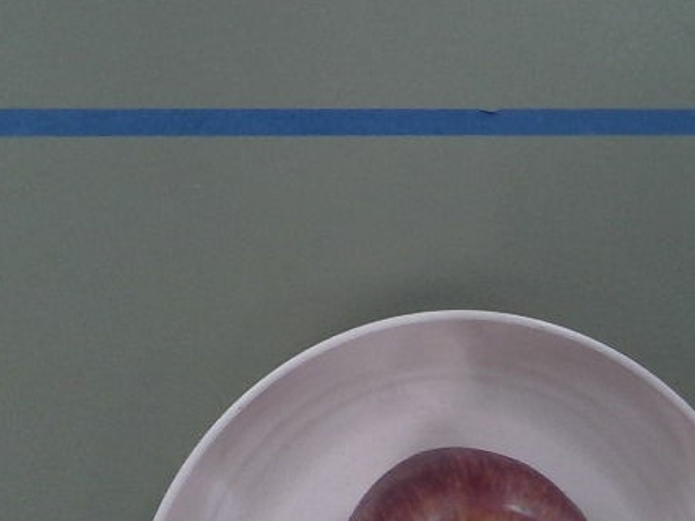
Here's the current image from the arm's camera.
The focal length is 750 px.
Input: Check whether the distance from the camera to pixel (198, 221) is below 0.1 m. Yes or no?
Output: no
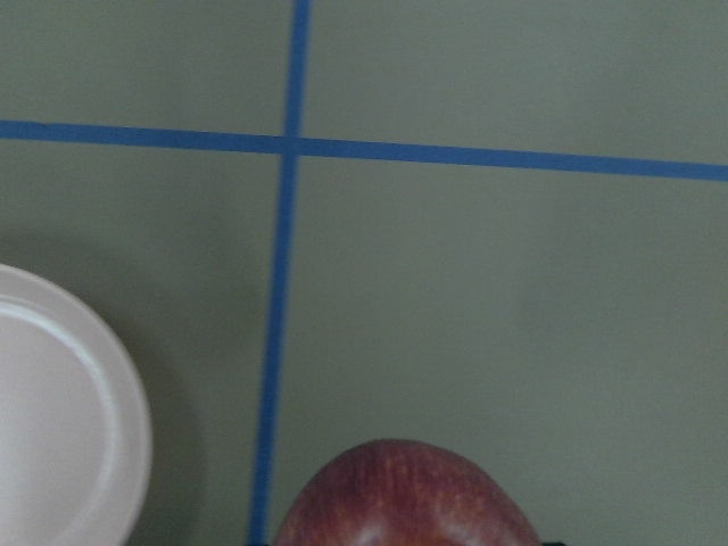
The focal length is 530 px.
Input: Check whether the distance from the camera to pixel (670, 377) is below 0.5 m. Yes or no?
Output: yes
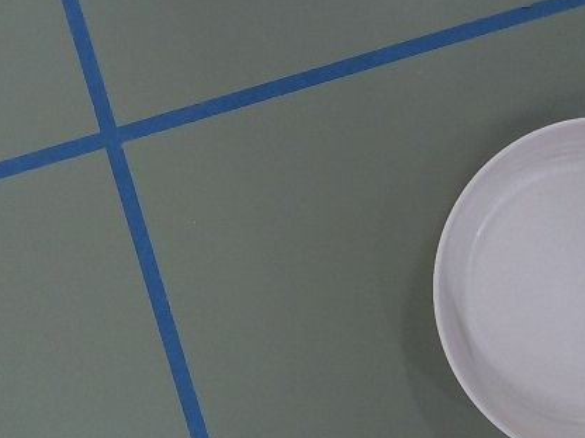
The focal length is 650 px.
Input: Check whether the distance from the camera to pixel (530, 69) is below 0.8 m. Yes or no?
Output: yes
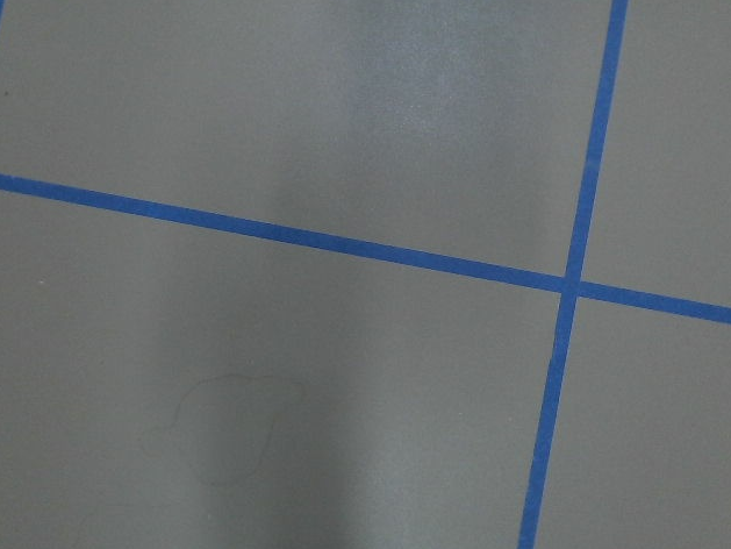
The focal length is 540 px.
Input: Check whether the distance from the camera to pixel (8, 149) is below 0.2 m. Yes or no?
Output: no
